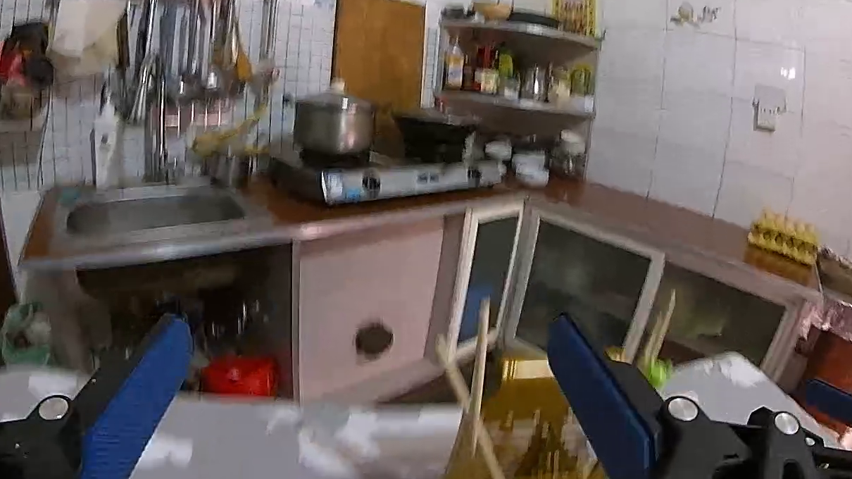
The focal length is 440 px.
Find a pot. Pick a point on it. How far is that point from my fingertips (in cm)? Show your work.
Where the fingertips would meet: at (365, 309), depth ~ 13.1 cm
Pot: at (329, 124), depth ~ 120.6 cm
Ahead = object depth - fingertip depth = 120.6 - 13.1 = 107.5 cm
Right of the fingertips ~ -10.3 cm
Down from the fingertips ~ -23.6 cm
Total distance = sqrt(ahead**2 + right**2 + down**2) = sqrt(107.5**2 + (-10.3)**2 + (-23.6)**2) = 110.5 cm
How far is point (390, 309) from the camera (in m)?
1.32
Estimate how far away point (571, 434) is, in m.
0.27
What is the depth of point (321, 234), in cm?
101.1
